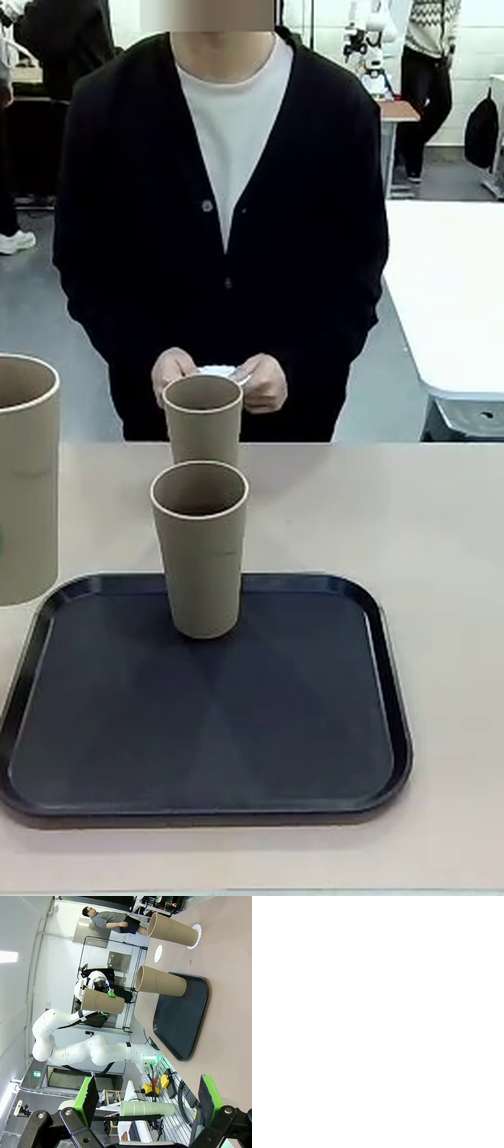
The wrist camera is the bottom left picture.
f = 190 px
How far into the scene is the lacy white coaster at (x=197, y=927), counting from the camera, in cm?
56.8 centimeters or so.
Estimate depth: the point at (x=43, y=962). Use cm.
Looks like 391.2 centimeters.
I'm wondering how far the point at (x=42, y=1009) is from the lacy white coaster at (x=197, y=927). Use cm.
Looks like 423.4 centimeters.
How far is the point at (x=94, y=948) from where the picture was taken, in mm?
Approximately 4044 millimeters.
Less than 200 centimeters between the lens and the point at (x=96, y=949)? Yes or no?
No
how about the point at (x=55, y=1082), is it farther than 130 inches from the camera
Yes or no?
Yes
